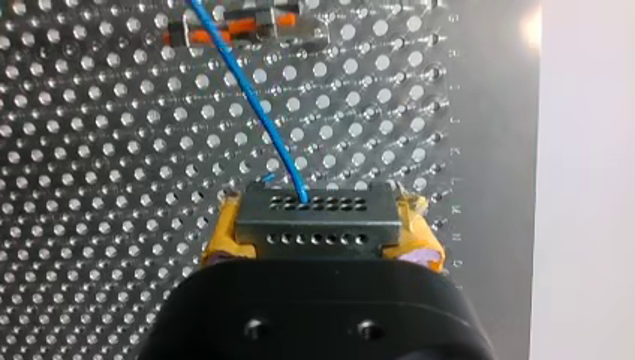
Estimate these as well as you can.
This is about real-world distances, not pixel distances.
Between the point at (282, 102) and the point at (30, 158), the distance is 8in.
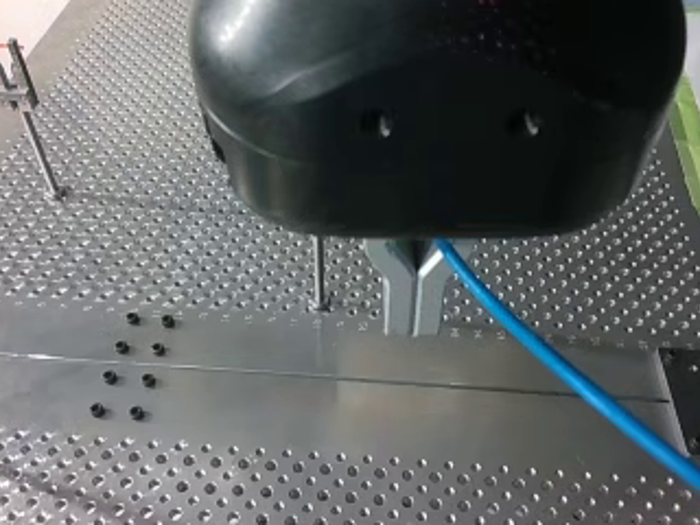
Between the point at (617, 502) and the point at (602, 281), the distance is 9in.
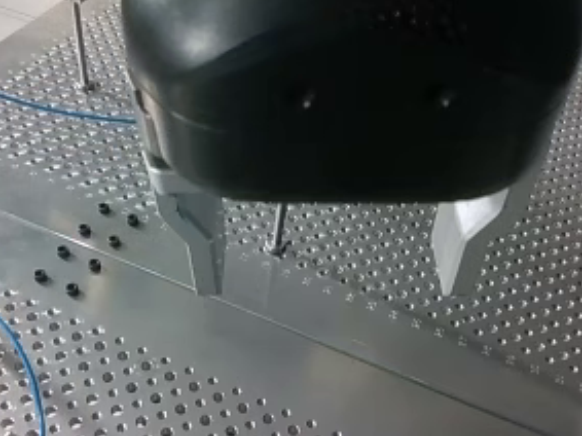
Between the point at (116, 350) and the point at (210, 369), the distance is 3in.
